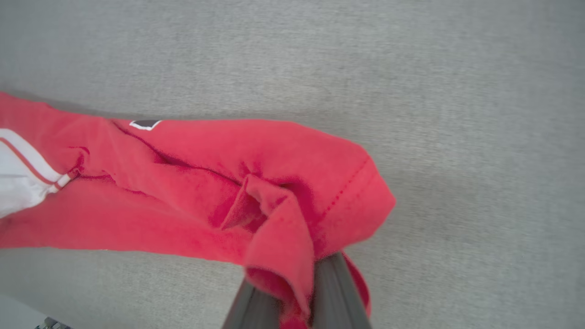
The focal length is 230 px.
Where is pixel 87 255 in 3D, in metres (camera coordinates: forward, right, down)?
(0.211, -0.199, 0.090)

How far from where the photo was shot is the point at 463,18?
0.572ft

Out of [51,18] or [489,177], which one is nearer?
[489,177]

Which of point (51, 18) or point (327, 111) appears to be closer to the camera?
point (327, 111)

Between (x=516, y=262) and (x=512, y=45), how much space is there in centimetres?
16.4

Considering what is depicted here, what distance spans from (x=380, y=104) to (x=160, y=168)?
0.562 feet

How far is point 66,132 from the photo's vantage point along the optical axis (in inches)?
7.62

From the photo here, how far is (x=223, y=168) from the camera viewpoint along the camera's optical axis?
0.16 metres

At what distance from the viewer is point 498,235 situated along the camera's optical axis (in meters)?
0.15

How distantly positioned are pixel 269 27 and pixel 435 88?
0.14 metres

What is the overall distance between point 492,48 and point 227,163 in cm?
22.0

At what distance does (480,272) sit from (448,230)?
36 millimetres

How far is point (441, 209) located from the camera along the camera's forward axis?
0.16 m

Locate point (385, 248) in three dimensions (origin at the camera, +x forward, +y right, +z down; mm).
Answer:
(163, 69, 63)

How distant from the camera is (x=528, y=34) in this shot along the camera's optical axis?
0.17m

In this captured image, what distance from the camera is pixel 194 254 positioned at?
0.605 feet

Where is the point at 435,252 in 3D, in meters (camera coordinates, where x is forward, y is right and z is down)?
(0.157, 0.102, 0.063)

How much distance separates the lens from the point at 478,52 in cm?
16.9

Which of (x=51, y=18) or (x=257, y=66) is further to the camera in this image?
(x=51, y=18)

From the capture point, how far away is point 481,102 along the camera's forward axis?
164mm

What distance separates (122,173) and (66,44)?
18.4 centimetres
